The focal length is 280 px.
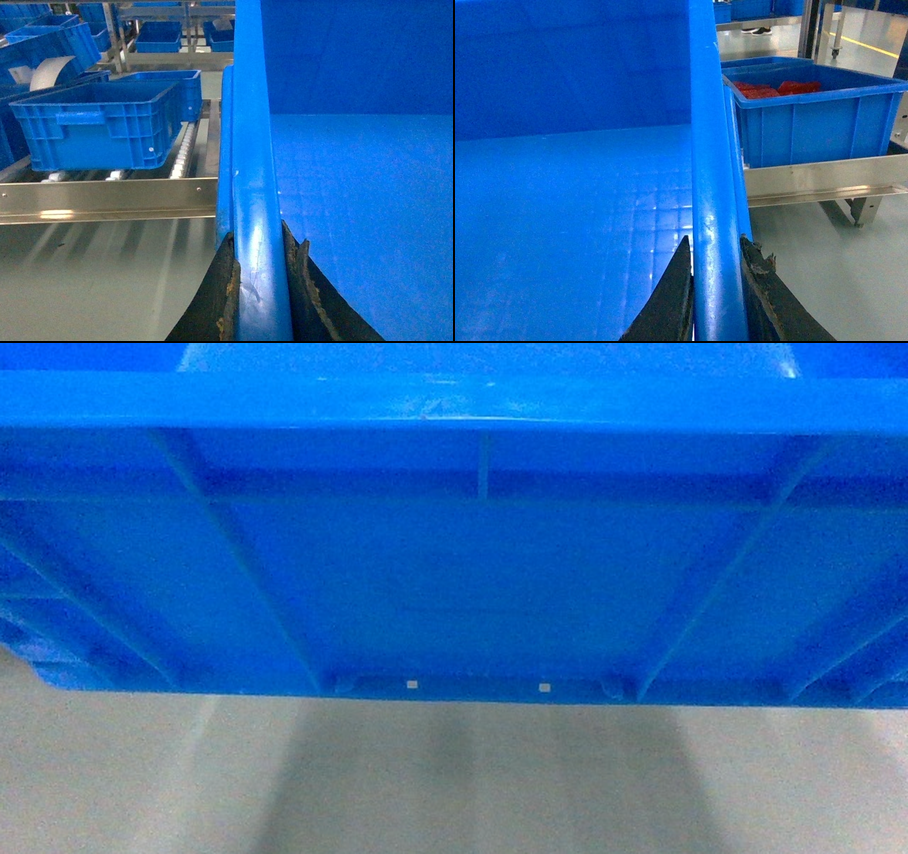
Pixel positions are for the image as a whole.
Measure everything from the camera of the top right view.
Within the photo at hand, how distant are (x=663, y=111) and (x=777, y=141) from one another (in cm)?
40.6

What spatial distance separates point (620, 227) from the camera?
0.268m

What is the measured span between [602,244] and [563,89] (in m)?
0.152

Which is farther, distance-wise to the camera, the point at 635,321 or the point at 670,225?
the point at 670,225

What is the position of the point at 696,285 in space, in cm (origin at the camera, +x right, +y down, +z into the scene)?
(0.3, 3.2, 8.3)

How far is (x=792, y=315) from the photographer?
66 mm

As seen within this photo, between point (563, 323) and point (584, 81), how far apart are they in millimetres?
207

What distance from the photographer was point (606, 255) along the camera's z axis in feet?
0.835

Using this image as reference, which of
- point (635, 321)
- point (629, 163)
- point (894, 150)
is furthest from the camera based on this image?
point (894, 150)

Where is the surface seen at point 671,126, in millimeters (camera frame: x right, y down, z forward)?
(-17, -56, 320)

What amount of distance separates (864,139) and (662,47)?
600 mm

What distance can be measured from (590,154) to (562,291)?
0.464 feet

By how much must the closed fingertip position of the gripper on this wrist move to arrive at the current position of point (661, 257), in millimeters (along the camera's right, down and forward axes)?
(-31, 48, 146)

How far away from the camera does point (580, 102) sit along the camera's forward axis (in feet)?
0.934

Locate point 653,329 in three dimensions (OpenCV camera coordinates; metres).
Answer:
(-0.007, 0.034, 0.063)

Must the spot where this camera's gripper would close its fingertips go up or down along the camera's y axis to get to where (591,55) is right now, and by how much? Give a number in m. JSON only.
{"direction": "up", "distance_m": 0.124}

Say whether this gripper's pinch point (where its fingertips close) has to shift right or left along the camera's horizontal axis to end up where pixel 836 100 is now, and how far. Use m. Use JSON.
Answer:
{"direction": "right", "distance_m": 0.307}

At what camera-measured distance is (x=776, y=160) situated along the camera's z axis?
0.661 m

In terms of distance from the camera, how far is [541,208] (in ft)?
0.945

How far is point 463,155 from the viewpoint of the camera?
0.328 metres

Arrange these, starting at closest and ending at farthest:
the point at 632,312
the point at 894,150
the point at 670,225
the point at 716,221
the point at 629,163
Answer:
the point at 716,221 < the point at 632,312 < the point at 670,225 < the point at 629,163 < the point at 894,150

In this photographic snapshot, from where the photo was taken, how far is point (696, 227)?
96 mm

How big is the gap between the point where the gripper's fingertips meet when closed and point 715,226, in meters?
0.007

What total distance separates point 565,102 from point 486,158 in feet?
0.413

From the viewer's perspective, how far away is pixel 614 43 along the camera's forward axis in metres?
0.231

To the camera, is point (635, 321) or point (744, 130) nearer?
point (635, 321)
